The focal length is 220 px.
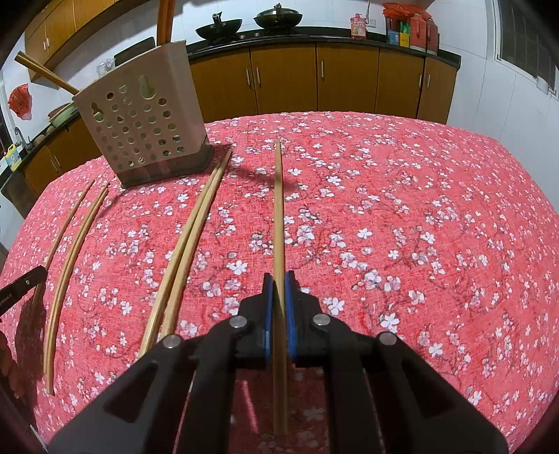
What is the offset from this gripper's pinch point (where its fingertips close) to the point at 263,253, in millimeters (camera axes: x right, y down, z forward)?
(-12, -19, 16)

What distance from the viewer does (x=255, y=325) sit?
7.3 cm

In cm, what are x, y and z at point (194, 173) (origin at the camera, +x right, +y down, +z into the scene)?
(-9.3, -5.9, 21.8)

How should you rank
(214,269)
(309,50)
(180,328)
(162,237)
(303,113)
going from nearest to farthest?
(180,328), (214,269), (162,237), (303,113), (309,50)

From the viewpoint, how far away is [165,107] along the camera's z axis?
0.156m

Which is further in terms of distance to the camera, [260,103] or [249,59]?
[260,103]

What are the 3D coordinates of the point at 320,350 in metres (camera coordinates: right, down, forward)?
(0.014, 0.041, 0.062)

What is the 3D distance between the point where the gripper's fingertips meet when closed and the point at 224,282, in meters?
0.036

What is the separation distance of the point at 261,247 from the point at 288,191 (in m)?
0.060

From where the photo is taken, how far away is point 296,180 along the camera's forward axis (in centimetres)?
19.4

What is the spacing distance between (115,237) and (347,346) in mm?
214

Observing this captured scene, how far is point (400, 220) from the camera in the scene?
154 millimetres

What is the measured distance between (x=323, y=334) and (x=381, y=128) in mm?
300

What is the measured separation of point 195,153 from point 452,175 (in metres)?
0.299

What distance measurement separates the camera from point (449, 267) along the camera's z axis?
4.73 inches

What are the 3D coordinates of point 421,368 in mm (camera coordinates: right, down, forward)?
(44, 44, 45)

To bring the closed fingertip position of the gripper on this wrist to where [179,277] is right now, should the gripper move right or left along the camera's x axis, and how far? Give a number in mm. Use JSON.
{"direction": "left", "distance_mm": 70}

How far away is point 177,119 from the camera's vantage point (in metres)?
0.169

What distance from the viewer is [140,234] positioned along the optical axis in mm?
166

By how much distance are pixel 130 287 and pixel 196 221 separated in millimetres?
78

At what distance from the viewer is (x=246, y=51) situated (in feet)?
2.912

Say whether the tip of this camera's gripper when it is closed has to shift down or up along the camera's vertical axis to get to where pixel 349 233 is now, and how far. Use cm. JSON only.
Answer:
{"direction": "up", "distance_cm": 3.2}

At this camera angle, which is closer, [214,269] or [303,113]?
[214,269]

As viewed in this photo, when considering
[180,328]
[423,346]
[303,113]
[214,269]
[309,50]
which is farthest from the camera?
[309,50]

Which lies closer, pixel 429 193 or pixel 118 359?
pixel 118 359

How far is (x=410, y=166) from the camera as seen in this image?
20.2 cm

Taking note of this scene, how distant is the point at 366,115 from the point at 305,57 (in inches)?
40.17
